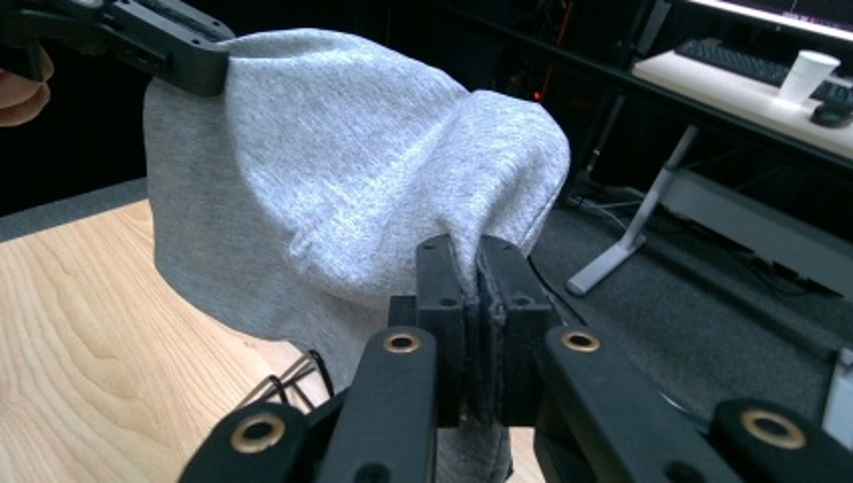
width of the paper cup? About 68 mm.
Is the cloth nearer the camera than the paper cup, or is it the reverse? The cloth.
